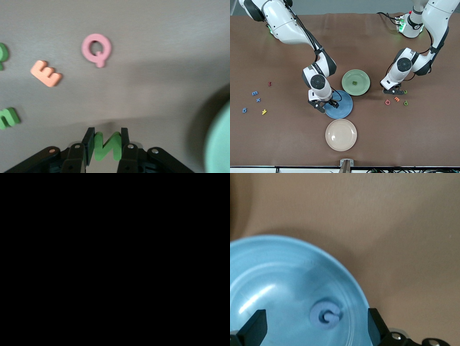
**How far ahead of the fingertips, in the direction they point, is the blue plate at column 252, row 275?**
The blue plate at column 252, row 275: 2.7 cm.

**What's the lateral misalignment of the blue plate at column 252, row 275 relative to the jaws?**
Probably 7.2 cm left.

